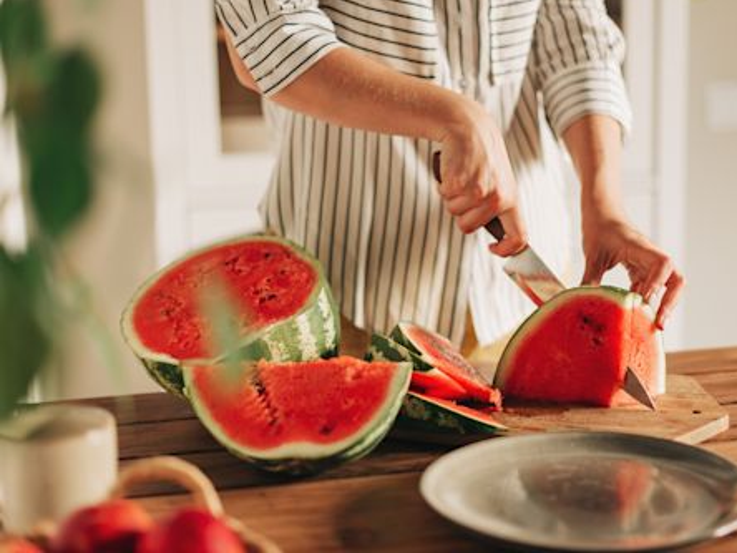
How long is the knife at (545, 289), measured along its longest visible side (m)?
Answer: It's about 0.36 m long.
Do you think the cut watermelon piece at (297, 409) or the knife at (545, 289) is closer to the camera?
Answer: The cut watermelon piece is the nearer one.
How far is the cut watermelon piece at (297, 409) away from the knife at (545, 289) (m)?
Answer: Roughly 0.41 m.
